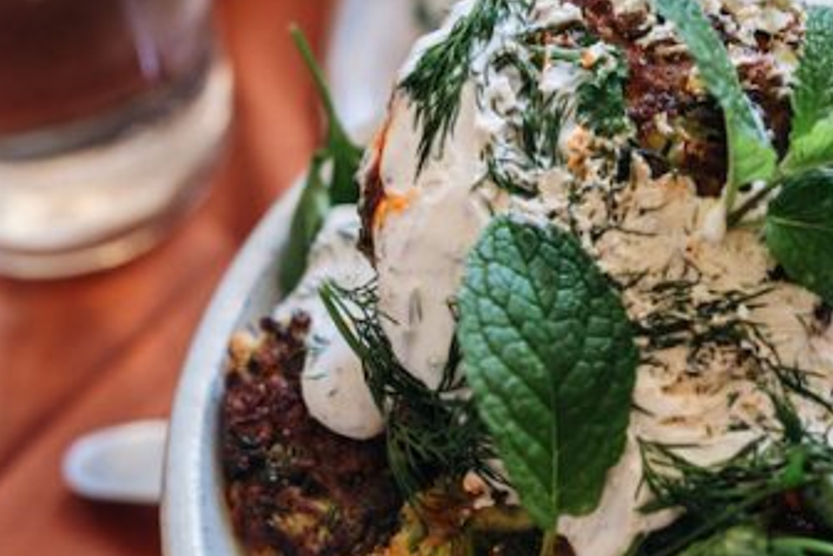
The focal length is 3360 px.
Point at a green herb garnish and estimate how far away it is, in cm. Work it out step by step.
Location: (546, 363)
Edge pixels: (521, 222), (573, 512)
Size in the image = sqrt((573 - 521)^2 + (512 - 222)^2) = 295 px
Actual size: about 5.0 cm
Depth = focal length * actual size / size in the image = 3360 * 5.0 / 295 = 56.9 cm
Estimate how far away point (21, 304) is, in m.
0.759
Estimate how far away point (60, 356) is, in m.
0.748
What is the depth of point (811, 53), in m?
0.583
